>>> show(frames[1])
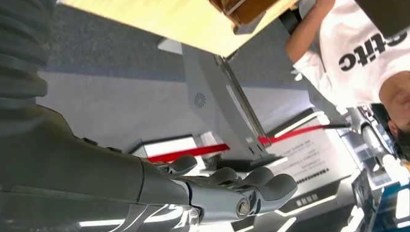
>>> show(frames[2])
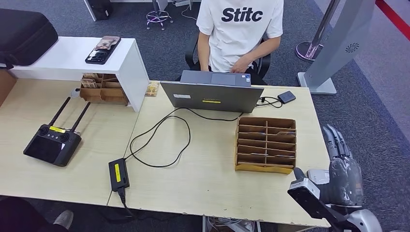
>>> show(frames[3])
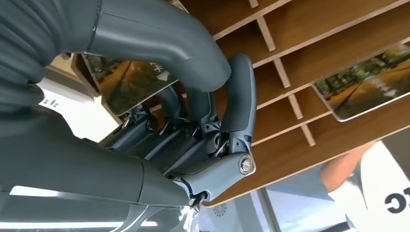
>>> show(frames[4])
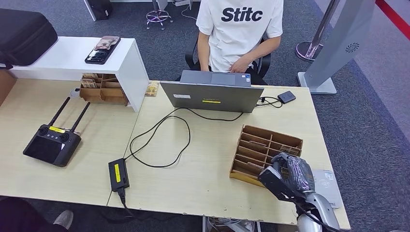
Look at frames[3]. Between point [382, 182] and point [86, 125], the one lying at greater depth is point [382, 182].
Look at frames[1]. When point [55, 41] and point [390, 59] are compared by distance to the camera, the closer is point [390, 59].
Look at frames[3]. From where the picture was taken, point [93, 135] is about 0.34 metres away.
